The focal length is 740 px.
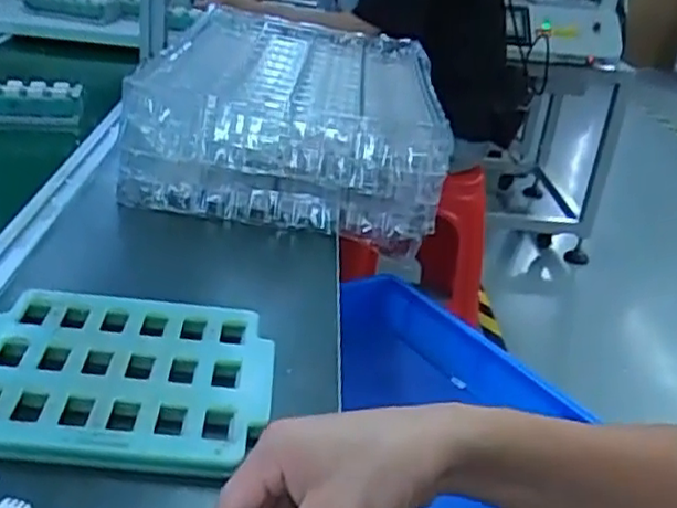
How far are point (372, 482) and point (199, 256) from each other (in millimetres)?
516

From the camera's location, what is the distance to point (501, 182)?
291.5 cm

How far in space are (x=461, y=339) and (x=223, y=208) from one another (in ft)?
1.310

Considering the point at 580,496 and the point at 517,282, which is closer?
the point at 580,496

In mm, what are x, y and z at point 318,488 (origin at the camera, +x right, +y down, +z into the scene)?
(-10, 115, 366)

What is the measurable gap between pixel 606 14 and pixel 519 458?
2262 millimetres

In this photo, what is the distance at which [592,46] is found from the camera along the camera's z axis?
2.248 metres

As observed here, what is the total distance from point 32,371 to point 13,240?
22.6 cm

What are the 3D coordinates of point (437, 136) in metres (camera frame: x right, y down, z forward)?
(0.104, -0.123, 0.784)

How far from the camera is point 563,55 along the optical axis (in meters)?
2.069

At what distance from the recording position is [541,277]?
8.388 ft

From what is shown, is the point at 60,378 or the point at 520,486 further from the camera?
the point at 60,378

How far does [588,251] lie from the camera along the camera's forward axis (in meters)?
2.639

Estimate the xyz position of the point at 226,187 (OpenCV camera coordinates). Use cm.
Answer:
(-12.1, -7.2, 79.6)

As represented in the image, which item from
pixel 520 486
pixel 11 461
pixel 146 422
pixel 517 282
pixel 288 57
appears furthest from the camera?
pixel 517 282

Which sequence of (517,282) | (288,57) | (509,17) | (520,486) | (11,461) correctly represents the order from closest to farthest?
1. (520,486)
2. (11,461)
3. (288,57)
4. (509,17)
5. (517,282)

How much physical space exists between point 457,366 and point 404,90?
37.8cm

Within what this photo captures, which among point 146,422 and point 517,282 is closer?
point 146,422

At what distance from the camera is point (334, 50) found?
1.148 meters

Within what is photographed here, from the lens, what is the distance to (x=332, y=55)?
3.710 ft

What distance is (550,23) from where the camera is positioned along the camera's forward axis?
2205mm

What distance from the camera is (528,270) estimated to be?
2.543 m

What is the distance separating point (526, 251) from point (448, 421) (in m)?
2.228
